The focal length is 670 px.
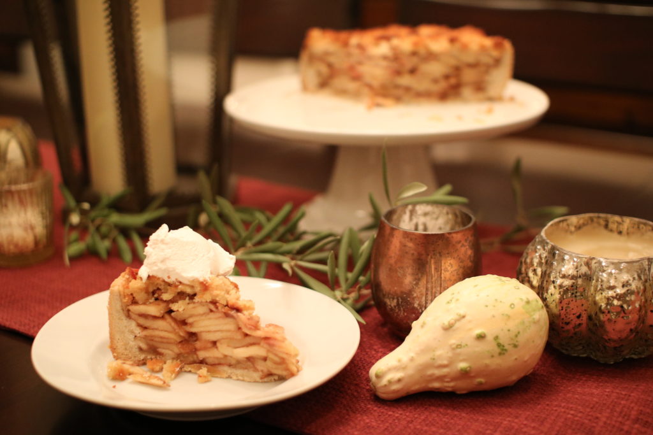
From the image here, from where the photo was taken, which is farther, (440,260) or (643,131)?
(643,131)

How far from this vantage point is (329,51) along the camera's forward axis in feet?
3.59

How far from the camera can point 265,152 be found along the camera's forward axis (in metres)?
1.58

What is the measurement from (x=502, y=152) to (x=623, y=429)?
109 cm

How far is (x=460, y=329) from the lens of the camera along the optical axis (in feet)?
1.86

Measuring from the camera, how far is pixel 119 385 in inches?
21.9

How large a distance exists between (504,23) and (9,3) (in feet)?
4.77

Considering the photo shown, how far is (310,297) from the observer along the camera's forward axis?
661 mm

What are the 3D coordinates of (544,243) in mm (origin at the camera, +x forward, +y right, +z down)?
(646, 210, 25)

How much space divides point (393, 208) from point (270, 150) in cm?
92

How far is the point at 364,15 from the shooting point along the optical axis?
2127 mm

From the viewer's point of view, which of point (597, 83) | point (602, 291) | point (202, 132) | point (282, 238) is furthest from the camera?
point (597, 83)

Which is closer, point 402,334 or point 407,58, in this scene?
point 402,334

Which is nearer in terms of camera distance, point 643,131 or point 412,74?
point 412,74

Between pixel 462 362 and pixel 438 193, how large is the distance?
12.0 inches

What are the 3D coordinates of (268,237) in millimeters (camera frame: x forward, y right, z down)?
(864, -74, 25)

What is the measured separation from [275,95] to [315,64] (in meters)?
0.09

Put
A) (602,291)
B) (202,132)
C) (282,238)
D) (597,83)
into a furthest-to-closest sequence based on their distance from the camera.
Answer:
(597,83) → (202,132) → (282,238) → (602,291)

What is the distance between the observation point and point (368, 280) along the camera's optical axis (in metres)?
0.75

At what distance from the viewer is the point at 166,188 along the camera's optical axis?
1.03 m

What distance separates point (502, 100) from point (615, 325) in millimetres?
543

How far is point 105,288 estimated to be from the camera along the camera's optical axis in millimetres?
803

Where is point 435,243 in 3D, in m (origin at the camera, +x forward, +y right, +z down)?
(0.64, 0.10, 0.02)
